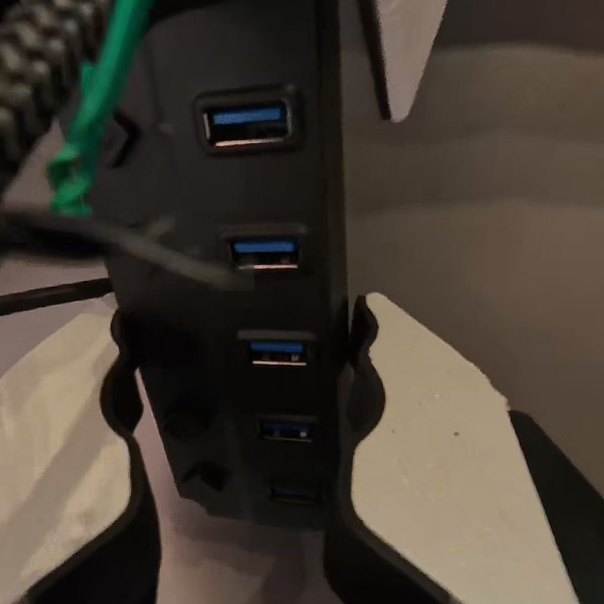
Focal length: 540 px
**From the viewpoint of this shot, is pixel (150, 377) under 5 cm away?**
no

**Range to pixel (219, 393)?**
11.6 cm, roughly.

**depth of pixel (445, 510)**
Close to 7.3 cm.

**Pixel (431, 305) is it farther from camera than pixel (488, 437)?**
yes

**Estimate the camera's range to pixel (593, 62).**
About 16.3 cm.

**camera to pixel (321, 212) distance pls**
I'd say 9.3 cm.

